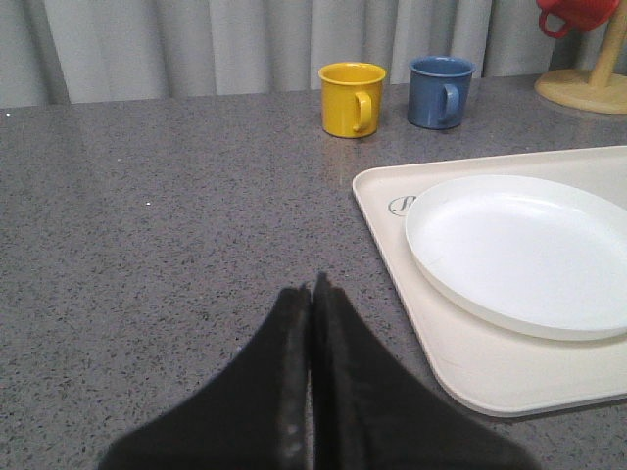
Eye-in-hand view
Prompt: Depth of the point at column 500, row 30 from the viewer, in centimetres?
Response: 72.4 cm

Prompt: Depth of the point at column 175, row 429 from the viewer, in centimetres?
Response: 6.2 cm

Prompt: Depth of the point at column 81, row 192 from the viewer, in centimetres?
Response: 47.0 cm

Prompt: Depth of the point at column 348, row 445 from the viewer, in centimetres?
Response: 6.8 cm

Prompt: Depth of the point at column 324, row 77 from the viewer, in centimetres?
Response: 54.7 cm

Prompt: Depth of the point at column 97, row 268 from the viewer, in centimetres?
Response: 37.2 cm

